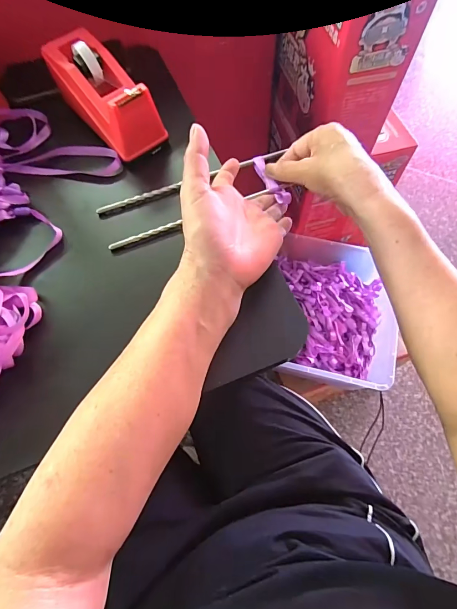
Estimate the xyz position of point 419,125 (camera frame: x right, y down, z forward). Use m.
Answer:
(0.897, -0.843, 1.640)

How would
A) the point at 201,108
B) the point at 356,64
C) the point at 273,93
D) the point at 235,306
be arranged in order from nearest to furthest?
1. the point at 235,306
2. the point at 356,64
3. the point at 273,93
4. the point at 201,108

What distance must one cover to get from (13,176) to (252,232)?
294mm

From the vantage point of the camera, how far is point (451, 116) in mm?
1626

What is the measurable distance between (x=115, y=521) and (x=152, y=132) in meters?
0.372

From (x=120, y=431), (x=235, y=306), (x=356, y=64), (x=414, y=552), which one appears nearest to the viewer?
(x=120, y=431)

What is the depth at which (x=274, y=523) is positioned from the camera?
383 mm

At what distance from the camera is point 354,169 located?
304mm

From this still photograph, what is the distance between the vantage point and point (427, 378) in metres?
0.307

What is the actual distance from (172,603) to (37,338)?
327 millimetres

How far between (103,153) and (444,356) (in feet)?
1.415

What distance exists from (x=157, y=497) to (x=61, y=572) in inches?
13.95

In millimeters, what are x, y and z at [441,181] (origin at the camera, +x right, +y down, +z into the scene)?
(873, -504, 1433)

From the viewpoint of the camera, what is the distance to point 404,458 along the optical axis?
0.955 metres

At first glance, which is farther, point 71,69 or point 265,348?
point 71,69

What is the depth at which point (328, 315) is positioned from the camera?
0.730 m

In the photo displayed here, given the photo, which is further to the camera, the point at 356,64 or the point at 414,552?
the point at 356,64

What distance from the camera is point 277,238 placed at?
0.301m

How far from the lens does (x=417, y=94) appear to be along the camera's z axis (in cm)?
171.8

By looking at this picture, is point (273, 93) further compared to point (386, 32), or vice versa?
point (273, 93)

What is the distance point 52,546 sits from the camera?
20.4cm

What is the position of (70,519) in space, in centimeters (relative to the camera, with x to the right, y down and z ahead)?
(-9.4, 12.8, 20.8)

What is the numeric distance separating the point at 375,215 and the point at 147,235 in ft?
0.710
